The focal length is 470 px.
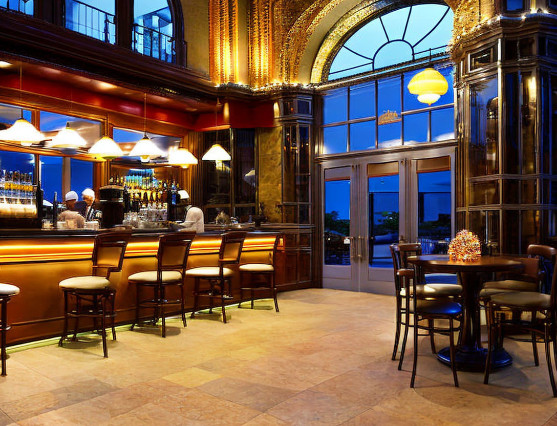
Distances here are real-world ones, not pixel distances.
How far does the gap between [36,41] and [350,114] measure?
5249mm

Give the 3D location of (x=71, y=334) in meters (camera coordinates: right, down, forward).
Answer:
(-2.27, 1.33, 5.20)

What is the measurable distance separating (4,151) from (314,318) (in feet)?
17.9

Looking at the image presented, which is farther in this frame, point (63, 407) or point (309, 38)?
point (309, 38)

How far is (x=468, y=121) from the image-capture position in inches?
246

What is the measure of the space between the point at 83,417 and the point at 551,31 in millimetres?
6352

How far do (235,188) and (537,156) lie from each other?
5.41 m

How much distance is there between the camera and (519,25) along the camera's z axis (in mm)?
5738

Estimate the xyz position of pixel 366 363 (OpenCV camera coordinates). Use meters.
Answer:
(0.80, 1.36, 4.28)

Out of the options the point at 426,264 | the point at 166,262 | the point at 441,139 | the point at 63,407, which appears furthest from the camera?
the point at 441,139

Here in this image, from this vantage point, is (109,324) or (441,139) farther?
(441,139)

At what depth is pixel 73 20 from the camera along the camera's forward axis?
731 centimetres

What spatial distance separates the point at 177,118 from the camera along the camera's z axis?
9570 millimetres

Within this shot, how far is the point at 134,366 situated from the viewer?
13.7ft

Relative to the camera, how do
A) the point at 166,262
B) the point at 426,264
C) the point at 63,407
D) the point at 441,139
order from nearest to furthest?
the point at 63,407 → the point at 426,264 → the point at 166,262 → the point at 441,139

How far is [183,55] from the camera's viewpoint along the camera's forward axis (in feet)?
29.0

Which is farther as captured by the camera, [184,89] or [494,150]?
[184,89]

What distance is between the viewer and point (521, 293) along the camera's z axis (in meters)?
3.98

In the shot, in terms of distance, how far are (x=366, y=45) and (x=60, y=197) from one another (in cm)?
622

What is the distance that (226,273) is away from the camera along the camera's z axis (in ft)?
20.0

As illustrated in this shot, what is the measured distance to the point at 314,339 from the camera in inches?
203

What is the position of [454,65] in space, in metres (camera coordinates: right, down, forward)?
(2.69, -2.25, 7.21)

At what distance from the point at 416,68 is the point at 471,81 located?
182 centimetres
